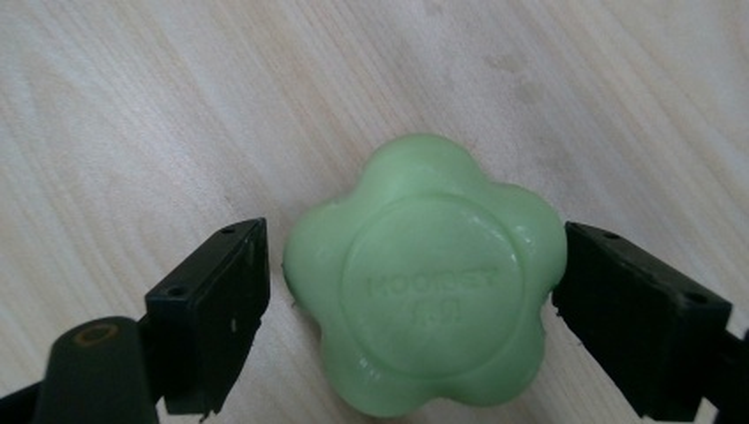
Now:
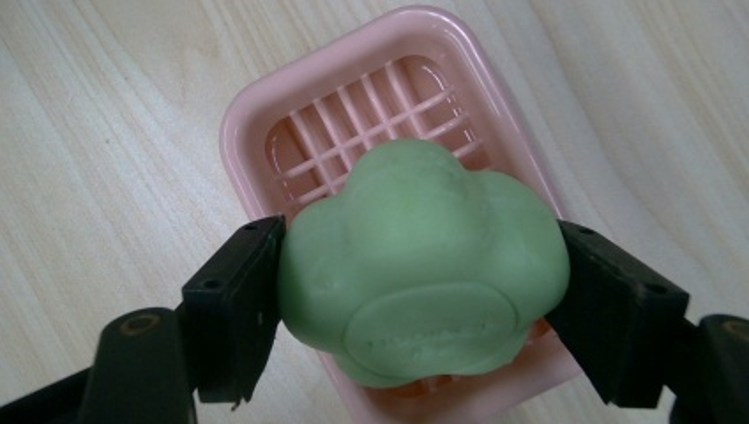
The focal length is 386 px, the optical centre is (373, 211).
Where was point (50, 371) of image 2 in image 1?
out of view
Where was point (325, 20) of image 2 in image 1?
out of view
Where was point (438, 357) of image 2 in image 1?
moved
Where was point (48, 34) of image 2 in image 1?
out of view
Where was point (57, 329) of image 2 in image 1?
out of view
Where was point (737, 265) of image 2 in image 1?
out of view
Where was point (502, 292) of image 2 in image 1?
moved
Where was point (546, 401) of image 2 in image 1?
out of view
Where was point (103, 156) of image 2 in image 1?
out of view
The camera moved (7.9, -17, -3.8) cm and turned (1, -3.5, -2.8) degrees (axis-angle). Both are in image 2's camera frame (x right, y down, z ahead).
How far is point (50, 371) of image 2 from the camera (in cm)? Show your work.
In image 1: out of view, so can't triangulate
Depth by eye ≈ 15.2 cm
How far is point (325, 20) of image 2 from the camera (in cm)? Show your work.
In image 1: out of view, so can't triangulate
Depth by eye ≈ 14.6 cm
